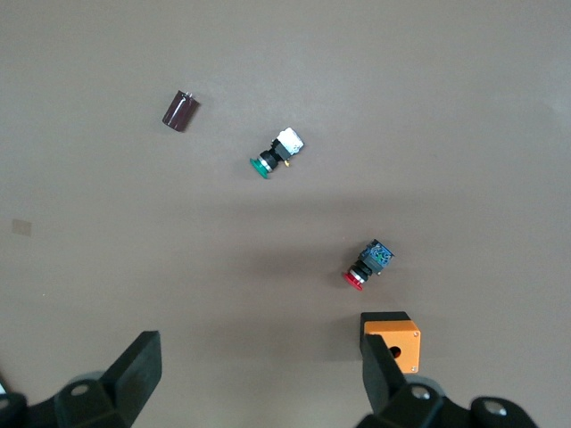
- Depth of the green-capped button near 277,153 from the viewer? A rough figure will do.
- About 50 cm.
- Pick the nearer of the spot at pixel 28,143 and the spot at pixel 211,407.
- The spot at pixel 28,143 is closer to the camera.
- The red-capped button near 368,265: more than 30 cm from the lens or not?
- yes
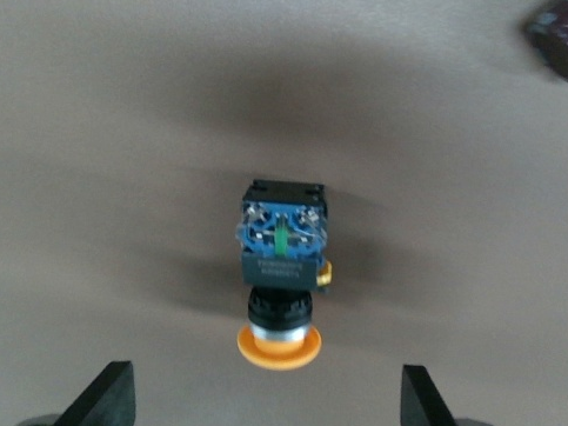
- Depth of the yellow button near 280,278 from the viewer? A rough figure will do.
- About 19 cm.
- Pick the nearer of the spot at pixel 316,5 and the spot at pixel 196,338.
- The spot at pixel 316,5 is closer to the camera.
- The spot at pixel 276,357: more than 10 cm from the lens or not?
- yes
